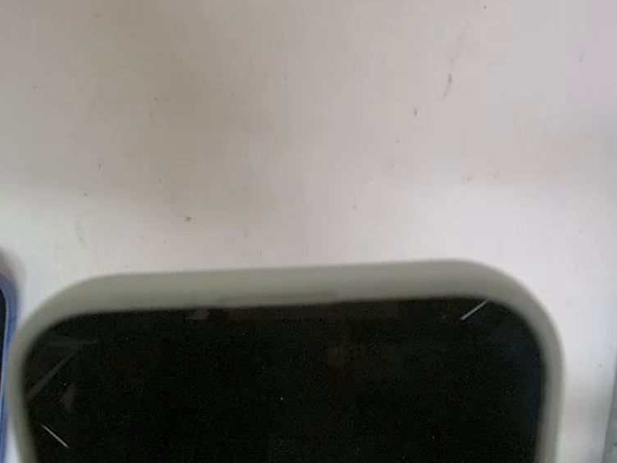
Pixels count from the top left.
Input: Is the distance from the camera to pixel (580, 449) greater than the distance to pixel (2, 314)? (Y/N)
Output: Y
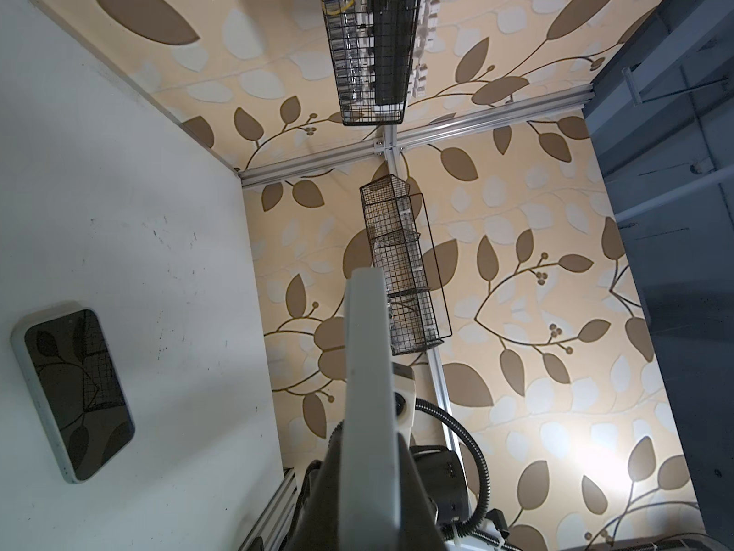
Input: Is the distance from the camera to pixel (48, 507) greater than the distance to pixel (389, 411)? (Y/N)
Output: Y
